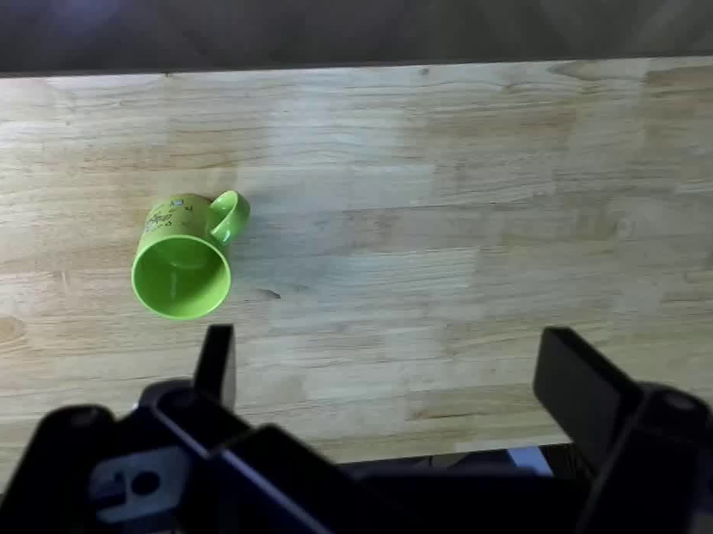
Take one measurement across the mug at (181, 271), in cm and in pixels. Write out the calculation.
True size ≈ 12.3 cm
Edge pixels: (170, 317), (202, 195)
Size in the image = sqrt((202 - 170)^2 + (317 - 195)^2) = 126 px
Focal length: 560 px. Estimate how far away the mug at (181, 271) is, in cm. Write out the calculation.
Distance = focal length * true size / size in the image = 560 * 12.3 / 126 = 54.7 cm
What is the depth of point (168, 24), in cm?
124.9
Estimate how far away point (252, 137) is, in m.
0.53
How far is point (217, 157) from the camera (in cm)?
53.5
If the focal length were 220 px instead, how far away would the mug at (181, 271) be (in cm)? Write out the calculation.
Distance = focal length * true size / size in the image = 220 * 12.3 / 126 = 21.5 cm
